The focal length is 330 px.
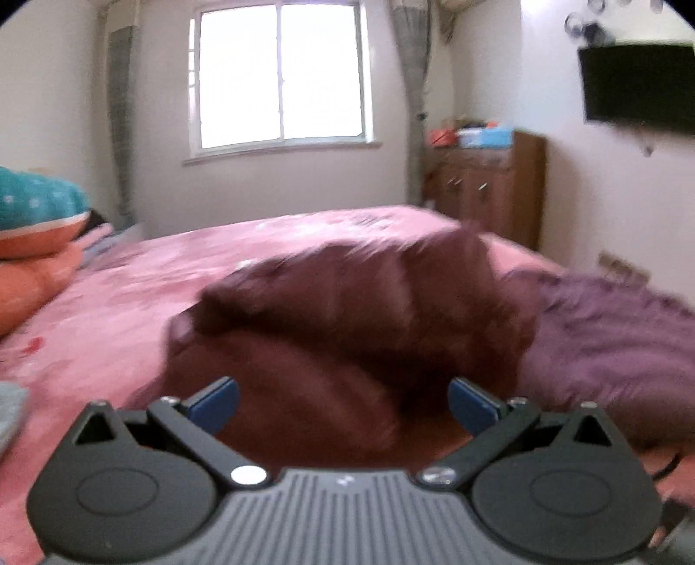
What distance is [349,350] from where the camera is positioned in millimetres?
225

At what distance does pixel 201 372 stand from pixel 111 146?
2495 mm

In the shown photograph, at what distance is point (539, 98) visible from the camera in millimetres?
1368

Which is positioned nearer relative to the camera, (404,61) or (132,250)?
(132,250)

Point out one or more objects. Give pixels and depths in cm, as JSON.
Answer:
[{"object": "purple coat", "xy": [616, 330], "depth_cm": 28.0}, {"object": "maroon coat", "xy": [347, 313], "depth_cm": 22.2}]

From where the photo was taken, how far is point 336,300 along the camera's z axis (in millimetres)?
225

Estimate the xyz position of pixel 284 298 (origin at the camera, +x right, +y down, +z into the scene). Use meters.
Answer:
(-0.042, -0.005, 0.225)

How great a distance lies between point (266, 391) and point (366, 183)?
7.892 ft

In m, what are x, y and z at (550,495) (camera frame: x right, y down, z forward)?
(0.042, 0.038, 0.048)

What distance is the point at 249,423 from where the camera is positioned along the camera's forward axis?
0.649ft

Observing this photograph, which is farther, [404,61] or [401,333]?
[404,61]

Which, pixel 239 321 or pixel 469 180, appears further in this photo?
pixel 469 180

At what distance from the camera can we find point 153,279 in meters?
0.747

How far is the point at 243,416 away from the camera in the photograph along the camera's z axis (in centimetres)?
19.9

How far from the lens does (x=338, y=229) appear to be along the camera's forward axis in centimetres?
105.8

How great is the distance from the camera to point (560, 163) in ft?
4.578

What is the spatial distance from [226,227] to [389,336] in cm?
123.0

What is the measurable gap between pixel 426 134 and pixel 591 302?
2.380 meters
